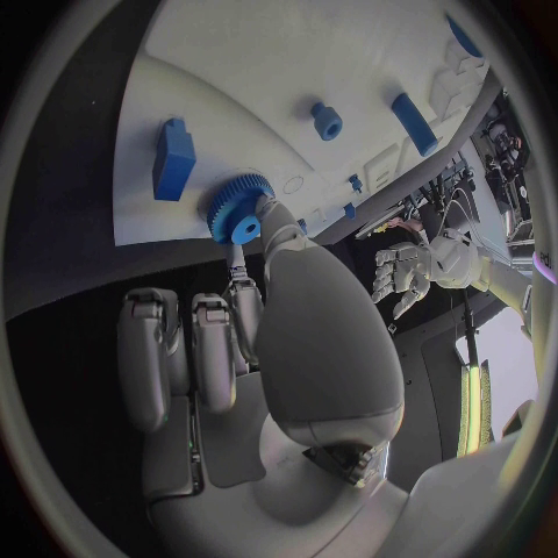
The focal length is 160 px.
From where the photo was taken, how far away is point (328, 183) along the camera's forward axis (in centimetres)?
17.6

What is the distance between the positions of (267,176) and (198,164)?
60 mm

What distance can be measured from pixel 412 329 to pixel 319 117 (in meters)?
3.134

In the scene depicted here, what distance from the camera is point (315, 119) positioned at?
0.208 feet

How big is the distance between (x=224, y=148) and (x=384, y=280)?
348 millimetres

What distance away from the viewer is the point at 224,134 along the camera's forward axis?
0.069 m

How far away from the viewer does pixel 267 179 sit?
12.4cm

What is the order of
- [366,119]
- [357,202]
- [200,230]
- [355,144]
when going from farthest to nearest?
[357,202], [200,230], [355,144], [366,119]

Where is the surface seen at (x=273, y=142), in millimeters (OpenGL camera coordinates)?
(-1, 74, -90)

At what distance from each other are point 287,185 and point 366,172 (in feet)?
0.414

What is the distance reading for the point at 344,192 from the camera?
8.81 inches

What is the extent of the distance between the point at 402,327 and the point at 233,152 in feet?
10.384

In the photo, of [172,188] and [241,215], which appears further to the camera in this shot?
[241,215]

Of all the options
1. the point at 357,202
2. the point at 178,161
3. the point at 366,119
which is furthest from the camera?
the point at 357,202

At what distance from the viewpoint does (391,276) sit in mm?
307

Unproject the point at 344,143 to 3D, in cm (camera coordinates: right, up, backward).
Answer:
(5.5, 8.7, -9.9)

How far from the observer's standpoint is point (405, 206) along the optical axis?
3.702ft

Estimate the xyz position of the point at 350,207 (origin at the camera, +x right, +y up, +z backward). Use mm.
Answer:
(151, 116, -280)

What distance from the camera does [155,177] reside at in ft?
0.177

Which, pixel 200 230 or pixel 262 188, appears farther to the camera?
pixel 200 230

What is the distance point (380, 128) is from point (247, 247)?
9.81 inches

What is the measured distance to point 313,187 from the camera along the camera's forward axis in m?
0.171

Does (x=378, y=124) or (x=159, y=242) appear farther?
(x=159, y=242)
